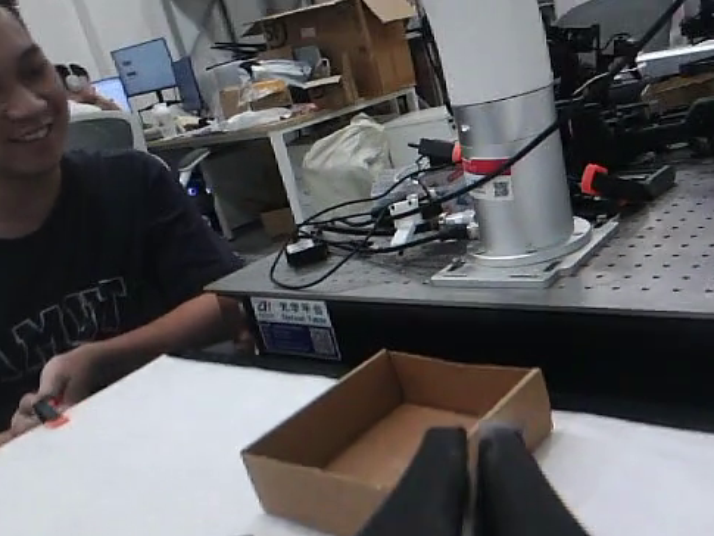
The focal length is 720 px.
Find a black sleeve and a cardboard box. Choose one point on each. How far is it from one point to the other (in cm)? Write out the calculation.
Black sleeve: at (184, 255), depth ≈ 97.0 cm
Cardboard box: at (302, 486), depth ≈ 44.7 cm
Difference in the image plane ≈ 32.3 cm
Depth difference = 97.0 − 44.7 = 52.3 cm
Total distance = √(difference in the image plane² + depth difference²) = √(32.3² + 52.3²) = 61.5 cm
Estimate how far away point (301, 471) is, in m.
0.443
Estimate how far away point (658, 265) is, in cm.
59.3
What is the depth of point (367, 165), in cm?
233.9
